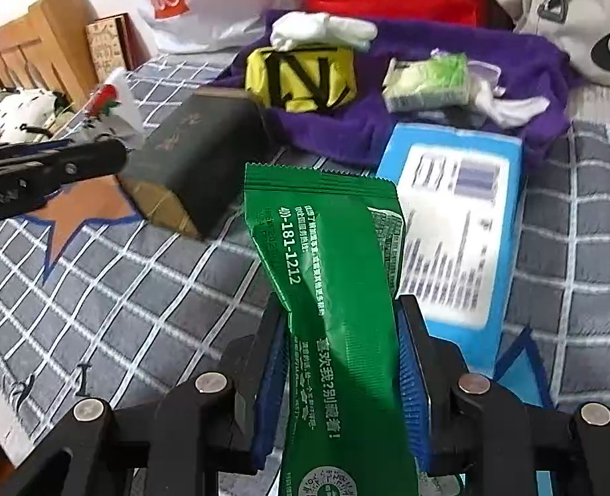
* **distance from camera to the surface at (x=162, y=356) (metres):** 0.264
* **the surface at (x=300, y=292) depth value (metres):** 0.112
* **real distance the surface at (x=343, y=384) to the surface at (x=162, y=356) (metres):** 0.198
